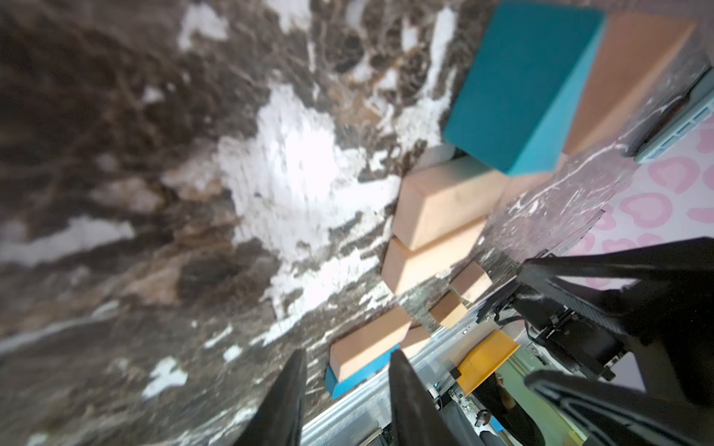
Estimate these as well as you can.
For the log: distance between point 154,226 and point 370,255, in cm? Roughly 8.6cm.
How far does point 154,226 lie from the point of view of this shot, in cm? Point 154,226 sits about 6.1cm away.
Given point 394,87 and point 356,319, return the one closer to the camera. Looks like point 394,87.
Tell me which of point 370,255 and point 436,429 sits nearer to the lens. It's point 436,429.
Compute the depth of point 550,181 in camera coordinates. In cm, please. Estimated at 20.8cm.
I want to know how far point 166,396 is from the camera. In cm, please. Maybe 10.2cm.
